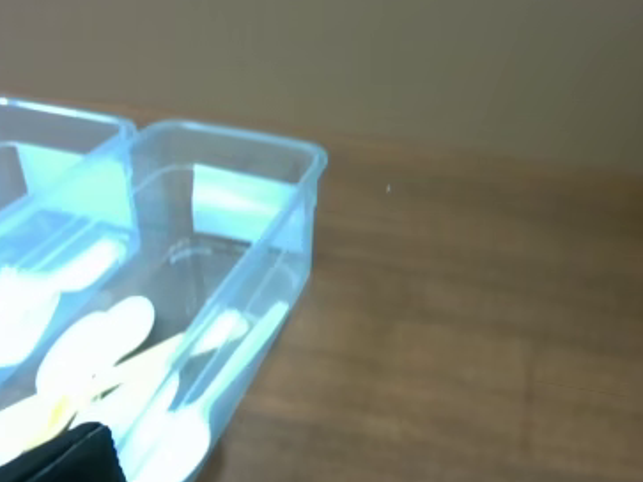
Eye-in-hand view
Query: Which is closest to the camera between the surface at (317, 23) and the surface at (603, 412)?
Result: The surface at (603, 412).
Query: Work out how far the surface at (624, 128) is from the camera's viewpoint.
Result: 21.9 inches.
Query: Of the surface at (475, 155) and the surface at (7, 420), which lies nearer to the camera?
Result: The surface at (7, 420).
